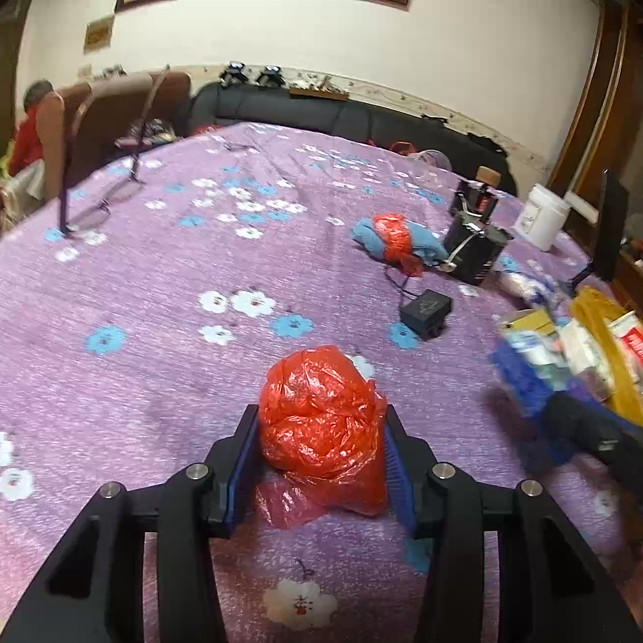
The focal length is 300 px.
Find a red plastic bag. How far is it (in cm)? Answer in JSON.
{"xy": [320, 416], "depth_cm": 10.2}
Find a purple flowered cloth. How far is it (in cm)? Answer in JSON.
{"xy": [97, 358], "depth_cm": 12.6}
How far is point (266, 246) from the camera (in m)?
0.229
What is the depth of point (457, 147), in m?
1.274
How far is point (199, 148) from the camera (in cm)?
39.2
